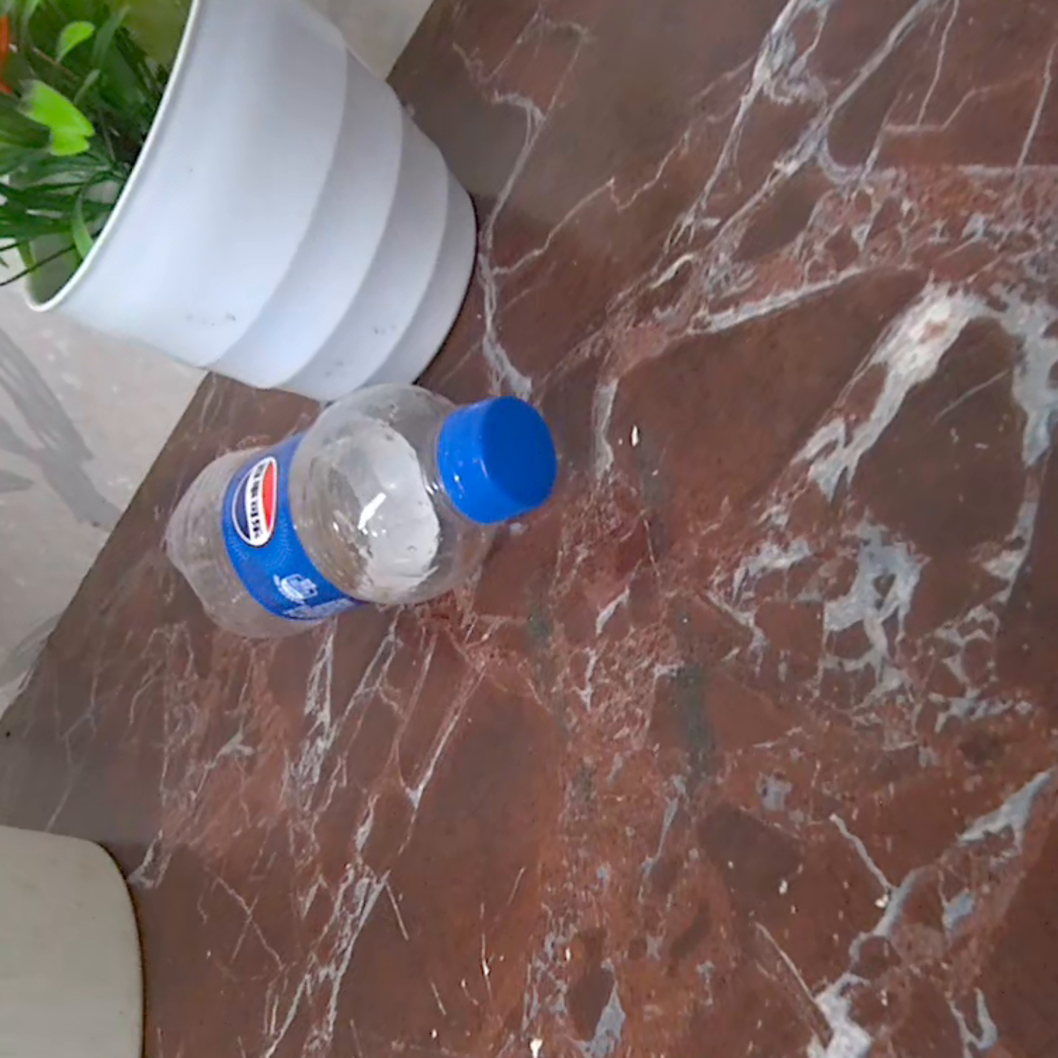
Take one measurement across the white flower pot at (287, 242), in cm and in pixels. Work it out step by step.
True size ≈ 11.0 cm
Edges: (157, 122), (471, 259)
Size in the image = √((471 − 157)² + (259 − 122)²) = 343 px
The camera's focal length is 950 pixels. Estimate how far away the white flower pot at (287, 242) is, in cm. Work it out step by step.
Distance = focal length × true size ÷ size in the image = 950 × 11.0 ÷ 343 = 30.5 cm
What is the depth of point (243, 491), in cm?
30.1
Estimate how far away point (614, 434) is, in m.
0.28
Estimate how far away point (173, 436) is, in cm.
52.2
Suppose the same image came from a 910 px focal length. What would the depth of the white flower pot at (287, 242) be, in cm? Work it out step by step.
Distance = focal length × true size ÷ size in the image = 910 × 11.0 ÷ 343 = 29.2 cm
